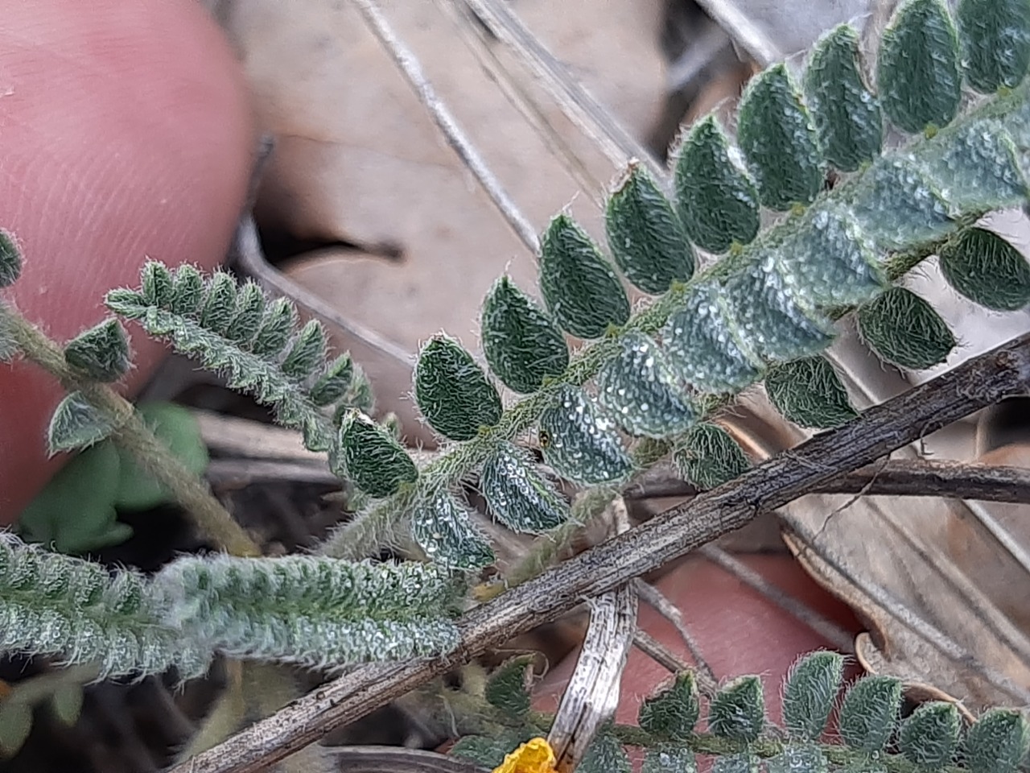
<question>What gripper opening do I need for the silvery green foliage at (309, 607)?</question>
<answer>Just about 0.4 centimetres.</answer>
<question>Tell me the actual length of the silvery green foliage at (309, 607).</question>
<answer>Probably 1.1 centimetres.</answer>
<question>What distance is the silvery green foliage at (309, 607) from the camera at?</question>
<answer>It's about 5.9 centimetres away.</answer>
